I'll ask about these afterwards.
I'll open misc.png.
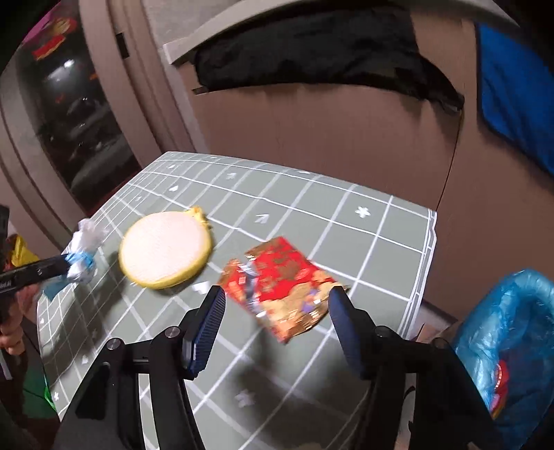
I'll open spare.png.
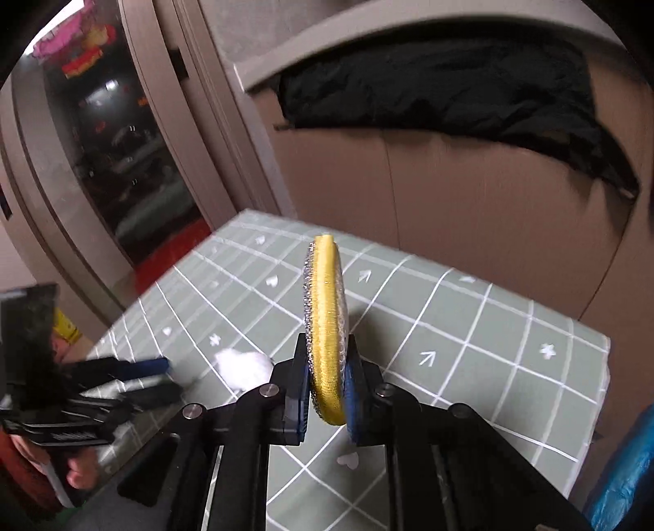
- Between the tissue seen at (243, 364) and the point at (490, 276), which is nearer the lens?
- the tissue seen at (243, 364)
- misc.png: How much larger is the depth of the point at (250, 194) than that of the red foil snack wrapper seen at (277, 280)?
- 94 mm
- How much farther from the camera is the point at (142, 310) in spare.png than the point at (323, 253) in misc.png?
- 167 mm
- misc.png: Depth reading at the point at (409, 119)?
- 261 mm
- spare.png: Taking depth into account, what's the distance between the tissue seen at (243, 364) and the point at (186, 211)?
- 1124 mm
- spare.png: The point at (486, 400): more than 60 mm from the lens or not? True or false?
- true
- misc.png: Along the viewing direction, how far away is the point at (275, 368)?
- 131 mm
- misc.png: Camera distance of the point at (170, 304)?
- 185 mm
